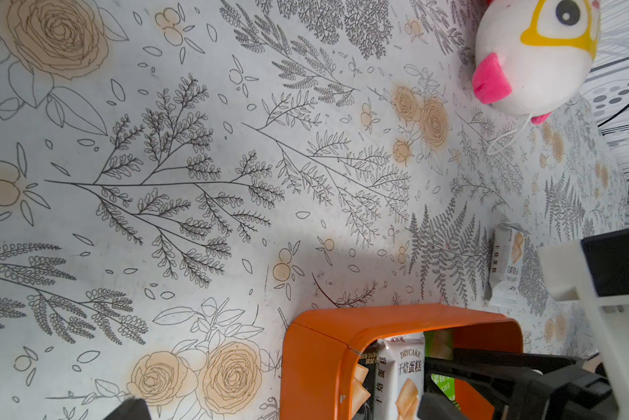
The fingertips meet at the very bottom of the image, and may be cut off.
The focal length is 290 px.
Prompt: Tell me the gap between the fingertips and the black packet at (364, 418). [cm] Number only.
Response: 11.0

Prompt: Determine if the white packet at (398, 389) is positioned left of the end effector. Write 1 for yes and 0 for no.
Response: 0

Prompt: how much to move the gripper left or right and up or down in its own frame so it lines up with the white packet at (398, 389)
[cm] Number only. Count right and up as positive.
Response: (7.7, -7.5)

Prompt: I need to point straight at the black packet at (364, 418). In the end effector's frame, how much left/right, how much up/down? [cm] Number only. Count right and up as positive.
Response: (5.2, -8.1)

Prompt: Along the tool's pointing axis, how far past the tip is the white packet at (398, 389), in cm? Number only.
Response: 6.6

